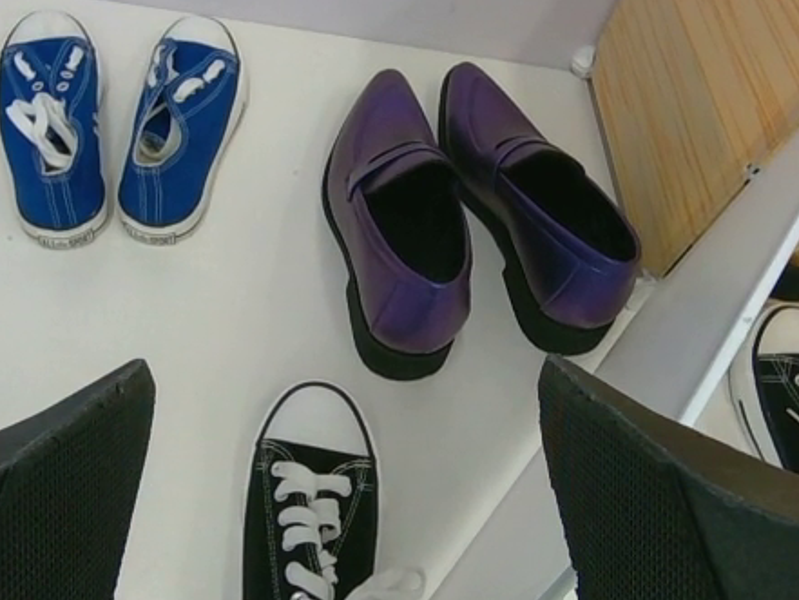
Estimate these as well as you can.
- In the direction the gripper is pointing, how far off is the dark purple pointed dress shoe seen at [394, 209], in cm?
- Roughly 29.7 cm.
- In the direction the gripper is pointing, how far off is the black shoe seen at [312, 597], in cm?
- Roughly 3.1 cm.
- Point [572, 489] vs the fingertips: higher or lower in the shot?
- Lower.
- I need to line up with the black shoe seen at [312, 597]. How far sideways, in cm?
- Left by 1.7 cm.
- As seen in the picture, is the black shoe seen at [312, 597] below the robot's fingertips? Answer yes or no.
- Yes.
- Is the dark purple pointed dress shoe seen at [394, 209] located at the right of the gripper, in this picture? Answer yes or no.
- Yes.
